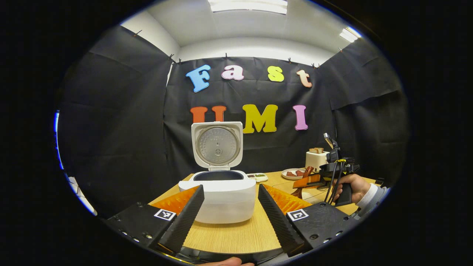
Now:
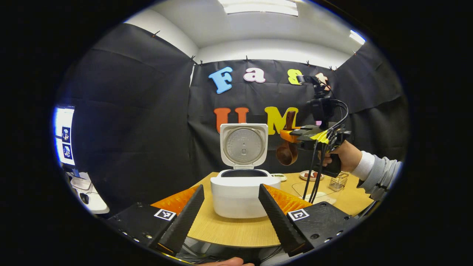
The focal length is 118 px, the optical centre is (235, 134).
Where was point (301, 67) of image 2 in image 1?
[282, 64]
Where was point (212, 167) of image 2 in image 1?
[190, 168]
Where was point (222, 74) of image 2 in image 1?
[200, 72]
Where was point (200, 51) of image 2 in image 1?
[181, 49]
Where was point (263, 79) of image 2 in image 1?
[241, 77]
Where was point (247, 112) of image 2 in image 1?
[225, 110]
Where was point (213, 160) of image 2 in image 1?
[190, 162]
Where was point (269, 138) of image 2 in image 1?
[245, 137]
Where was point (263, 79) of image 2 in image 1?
[242, 76]
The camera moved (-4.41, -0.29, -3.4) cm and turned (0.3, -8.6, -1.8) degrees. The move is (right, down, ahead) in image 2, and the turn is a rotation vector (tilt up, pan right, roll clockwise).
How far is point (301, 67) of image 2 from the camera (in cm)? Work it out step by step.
In image 1: (282, 64)
Lens distortion: too large to triangulate
Depth by eye ≈ 96.1 cm
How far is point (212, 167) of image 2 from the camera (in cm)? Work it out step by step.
In image 1: (190, 168)
Lens distortion: too large to triangulate
Depth by eye ≈ 100.9 cm
